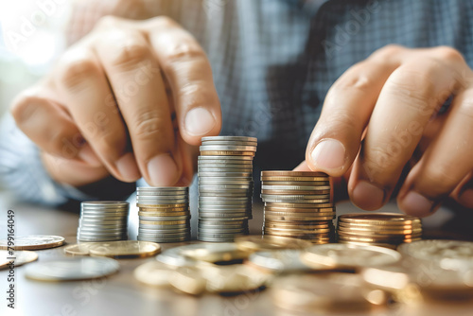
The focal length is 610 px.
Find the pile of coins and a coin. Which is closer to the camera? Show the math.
Pile of coins: at (225, 186), depth ≈ 21.4 cm
Coin: at (349, 255), depth ≈ 17.3 cm
Compare the depths: 17.3 < 21.4
Closer: coin
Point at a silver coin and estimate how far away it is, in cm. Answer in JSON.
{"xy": [72, 269], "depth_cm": 16.7}
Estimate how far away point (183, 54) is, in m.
0.262
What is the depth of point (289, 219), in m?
0.207
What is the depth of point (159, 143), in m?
0.248
